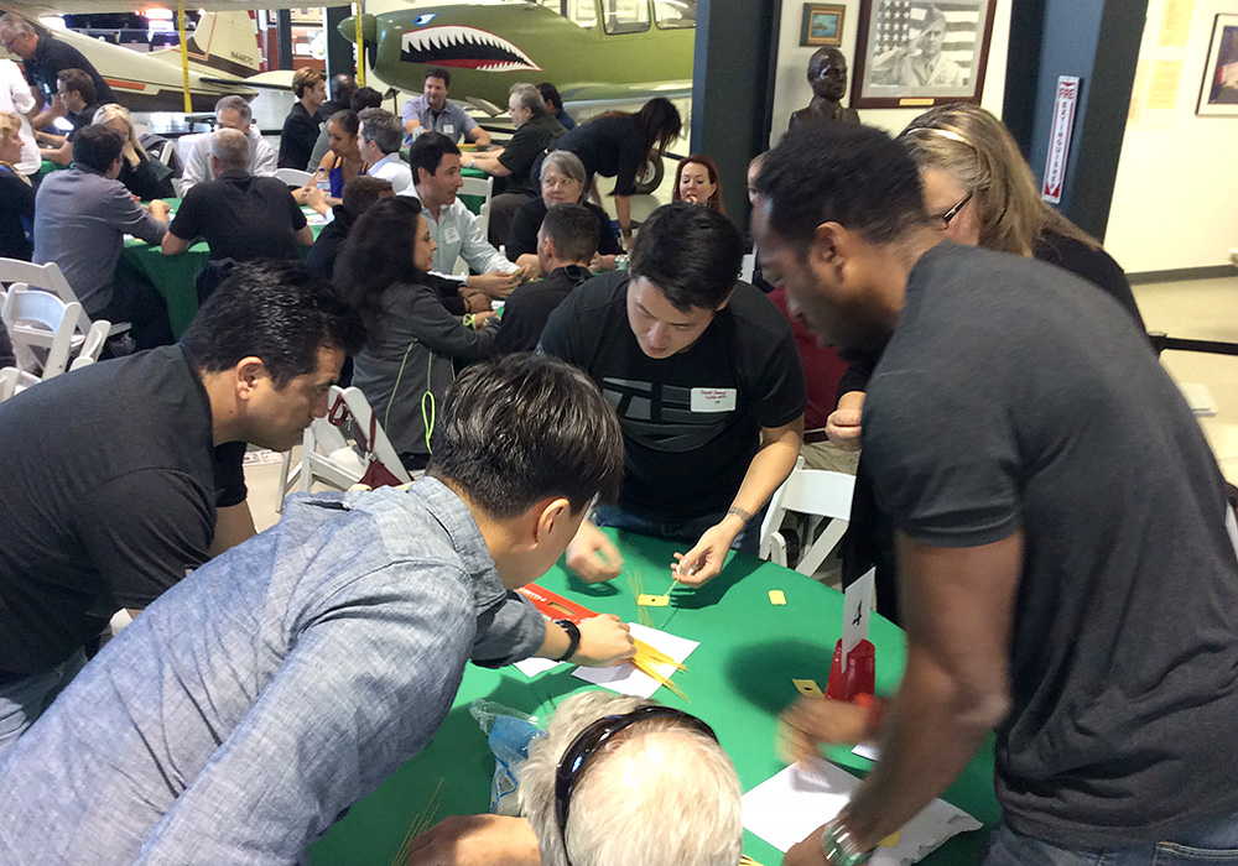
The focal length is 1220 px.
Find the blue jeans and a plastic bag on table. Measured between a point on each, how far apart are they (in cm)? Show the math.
Blue jeans: pixel (681, 527), depth ≈ 236.6 cm
Plastic bag on table: pixel (505, 749), depth ≈ 165.9 cm
Gap in the image plane ≈ 37.0 cm
Depth gap = 236.6 - 165.9 = 70.7 cm
Straight-line distance = sqrt(gap in the image plane^2 + depth gap^2) = sqrt(37.0^2 + 70.7^2) = 79.8 cm
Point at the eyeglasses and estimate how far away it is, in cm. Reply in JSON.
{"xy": [596, 746], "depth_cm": 126.6}
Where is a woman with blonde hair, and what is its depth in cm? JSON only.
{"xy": [963, 215], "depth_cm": 195.6}
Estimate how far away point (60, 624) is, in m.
1.871
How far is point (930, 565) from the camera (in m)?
1.282
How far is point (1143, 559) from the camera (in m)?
1.276
